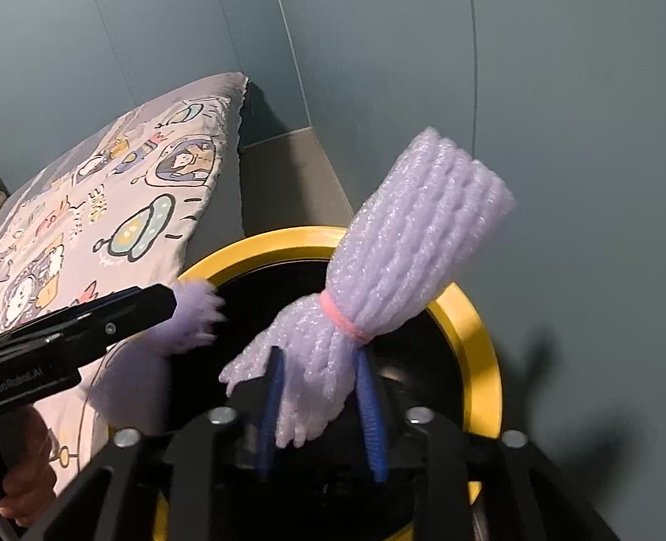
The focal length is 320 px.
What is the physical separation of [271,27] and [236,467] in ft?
5.569

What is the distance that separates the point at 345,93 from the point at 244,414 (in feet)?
2.460

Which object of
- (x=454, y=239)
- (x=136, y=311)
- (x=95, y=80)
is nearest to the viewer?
(x=454, y=239)

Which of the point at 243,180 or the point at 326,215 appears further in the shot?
the point at 243,180

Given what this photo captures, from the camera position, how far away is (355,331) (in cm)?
11.2

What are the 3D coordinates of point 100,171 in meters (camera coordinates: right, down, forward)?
(-0.662, -0.288, 0.702)

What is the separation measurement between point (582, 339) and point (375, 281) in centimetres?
18.7

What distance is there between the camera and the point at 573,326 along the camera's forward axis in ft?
0.605

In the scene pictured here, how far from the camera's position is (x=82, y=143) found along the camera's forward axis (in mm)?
1211

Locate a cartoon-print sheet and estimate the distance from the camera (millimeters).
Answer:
(114, 227), 471 millimeters

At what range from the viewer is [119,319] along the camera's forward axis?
4.45 inches

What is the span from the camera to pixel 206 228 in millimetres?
471

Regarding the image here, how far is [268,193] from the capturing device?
1.306 metres

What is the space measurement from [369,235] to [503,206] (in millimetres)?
47

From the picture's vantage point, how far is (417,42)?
0.897ft

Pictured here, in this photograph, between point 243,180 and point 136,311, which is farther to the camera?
point 243,180

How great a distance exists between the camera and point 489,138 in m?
0.231

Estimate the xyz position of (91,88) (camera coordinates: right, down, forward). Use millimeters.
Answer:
(-1259, -969, 1108)
